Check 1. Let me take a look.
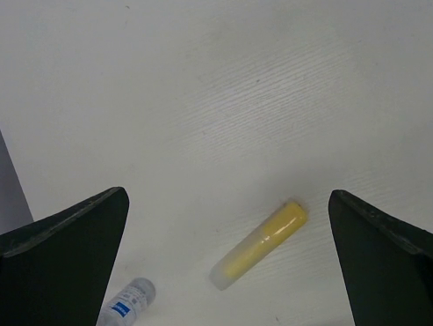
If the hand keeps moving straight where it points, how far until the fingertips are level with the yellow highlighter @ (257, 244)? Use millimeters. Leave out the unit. 64
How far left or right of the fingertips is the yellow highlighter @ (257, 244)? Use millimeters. right by 22
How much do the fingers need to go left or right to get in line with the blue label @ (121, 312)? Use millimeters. left by 103
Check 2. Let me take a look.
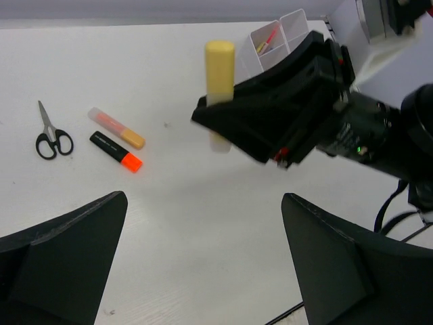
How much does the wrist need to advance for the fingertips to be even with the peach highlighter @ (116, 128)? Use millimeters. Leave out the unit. 297
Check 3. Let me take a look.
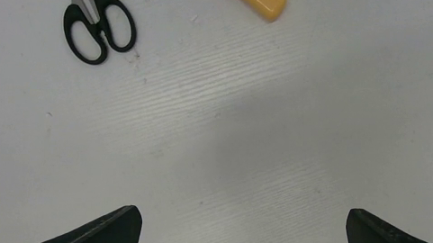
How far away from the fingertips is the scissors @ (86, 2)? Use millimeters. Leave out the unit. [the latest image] 259
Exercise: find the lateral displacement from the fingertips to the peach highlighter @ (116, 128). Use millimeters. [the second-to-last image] left by 184
